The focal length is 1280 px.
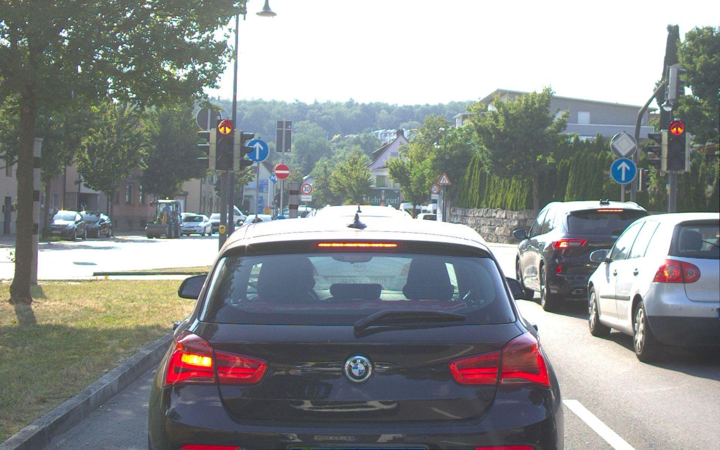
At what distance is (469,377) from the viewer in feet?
15.9

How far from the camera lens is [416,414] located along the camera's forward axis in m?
4.88

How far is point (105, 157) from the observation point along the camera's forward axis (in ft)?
250

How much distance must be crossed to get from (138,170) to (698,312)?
6963cm

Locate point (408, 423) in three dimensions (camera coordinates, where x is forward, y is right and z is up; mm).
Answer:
(4872, 192, -764)

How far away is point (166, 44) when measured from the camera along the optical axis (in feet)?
52.9

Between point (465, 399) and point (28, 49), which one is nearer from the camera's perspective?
point (465, 399)

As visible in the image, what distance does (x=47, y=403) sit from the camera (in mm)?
8952

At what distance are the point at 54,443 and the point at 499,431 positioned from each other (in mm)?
3794

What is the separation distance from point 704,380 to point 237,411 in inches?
292

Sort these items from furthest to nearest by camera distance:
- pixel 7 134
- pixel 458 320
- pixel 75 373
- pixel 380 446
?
1. pixel 7 134
2. pixel 75 373
3. pixel 458 320
4. pixel 380 446

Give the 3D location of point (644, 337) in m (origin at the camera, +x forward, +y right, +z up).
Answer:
(12.81, 2.86, -1.16)

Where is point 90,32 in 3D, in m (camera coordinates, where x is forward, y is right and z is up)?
(15.97, -3.32, 2.31)

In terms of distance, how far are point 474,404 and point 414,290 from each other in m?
0.51

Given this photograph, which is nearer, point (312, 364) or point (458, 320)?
point (312, 364)

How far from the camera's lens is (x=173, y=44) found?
15.8 meters

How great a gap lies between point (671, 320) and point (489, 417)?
299 inches

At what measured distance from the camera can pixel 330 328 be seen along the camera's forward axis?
4994 millimetres

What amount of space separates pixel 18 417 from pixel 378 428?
4.09m

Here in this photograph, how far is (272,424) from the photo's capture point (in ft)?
16.3

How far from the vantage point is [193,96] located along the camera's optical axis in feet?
55.5

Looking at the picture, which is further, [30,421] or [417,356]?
[30,421]

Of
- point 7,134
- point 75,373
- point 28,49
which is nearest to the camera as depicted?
point 75,373
